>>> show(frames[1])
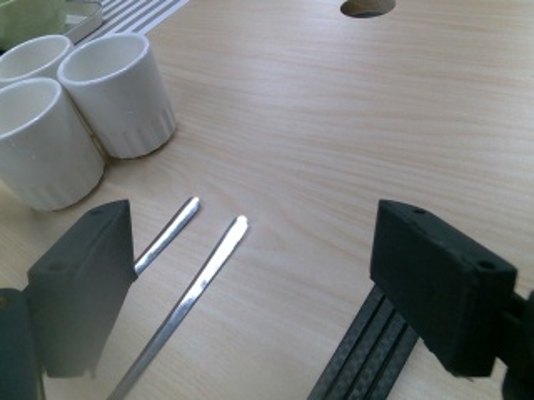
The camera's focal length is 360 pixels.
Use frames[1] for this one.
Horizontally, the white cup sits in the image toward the left.
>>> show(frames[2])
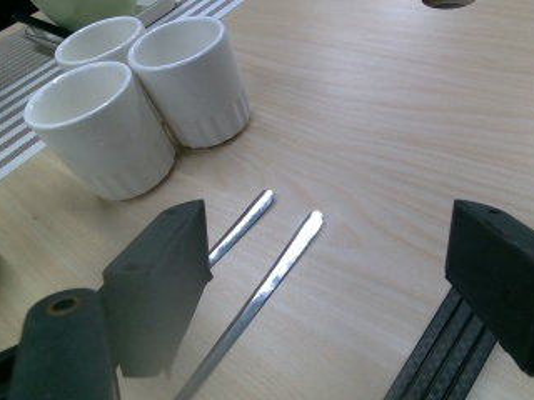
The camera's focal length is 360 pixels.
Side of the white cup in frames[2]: left.
